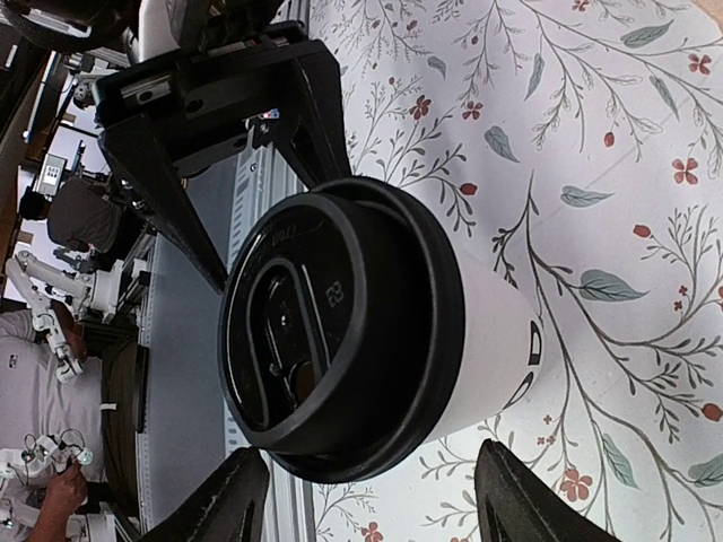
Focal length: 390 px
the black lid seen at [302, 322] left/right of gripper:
left
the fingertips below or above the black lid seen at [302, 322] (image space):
below
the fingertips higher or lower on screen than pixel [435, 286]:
lower
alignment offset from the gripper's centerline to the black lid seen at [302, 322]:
left: 17mm, up: 33mm
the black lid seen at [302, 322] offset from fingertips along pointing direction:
20mm
